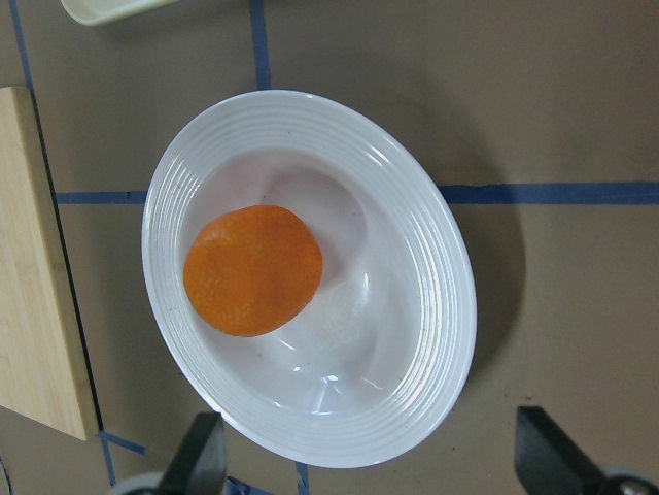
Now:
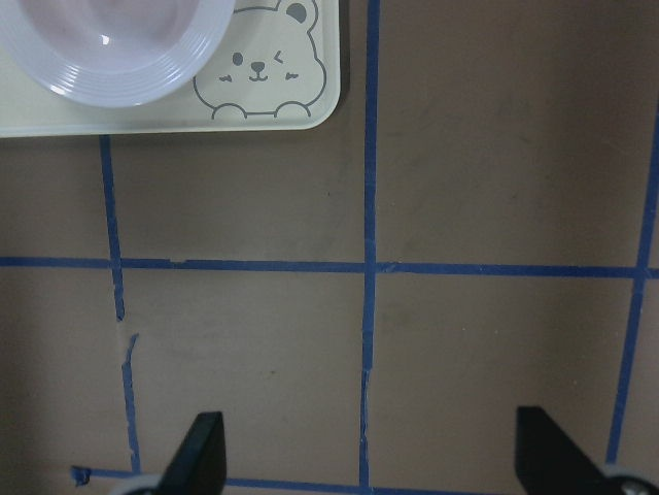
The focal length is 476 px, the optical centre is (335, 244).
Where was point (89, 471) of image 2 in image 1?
[246, 488]
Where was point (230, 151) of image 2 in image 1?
out of view
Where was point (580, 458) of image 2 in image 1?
on the gripper
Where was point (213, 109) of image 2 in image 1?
out of view
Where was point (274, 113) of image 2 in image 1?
out of view
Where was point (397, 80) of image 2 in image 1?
out of view
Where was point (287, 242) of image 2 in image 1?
[577, 142]
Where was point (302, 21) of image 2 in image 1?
out of view
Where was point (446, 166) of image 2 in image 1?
out of view
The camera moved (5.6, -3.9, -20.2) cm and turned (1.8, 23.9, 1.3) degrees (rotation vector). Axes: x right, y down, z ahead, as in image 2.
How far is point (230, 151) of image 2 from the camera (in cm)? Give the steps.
Same point in image 1: out of view, so can't triangulate
Depth by eye ≈ 42.7 cm
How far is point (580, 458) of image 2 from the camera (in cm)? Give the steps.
Same point in image 1: it moves with the camera, so can't triangulate
Depth by eye ≈ 11.4 cm
